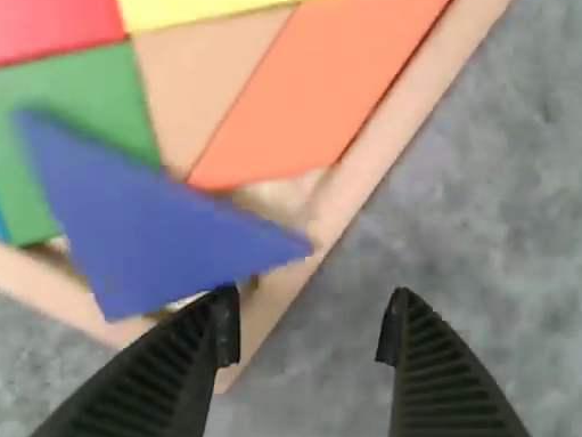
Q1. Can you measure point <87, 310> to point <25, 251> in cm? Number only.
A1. 1.9

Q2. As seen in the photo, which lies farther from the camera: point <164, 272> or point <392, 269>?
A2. point <392, 269>

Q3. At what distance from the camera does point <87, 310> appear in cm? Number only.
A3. 12.1

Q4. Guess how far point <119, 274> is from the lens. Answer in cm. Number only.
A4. 11.5

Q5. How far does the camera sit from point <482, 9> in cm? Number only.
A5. 11.5

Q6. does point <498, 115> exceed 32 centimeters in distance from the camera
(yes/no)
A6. no

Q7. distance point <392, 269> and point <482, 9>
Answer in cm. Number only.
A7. 6.5

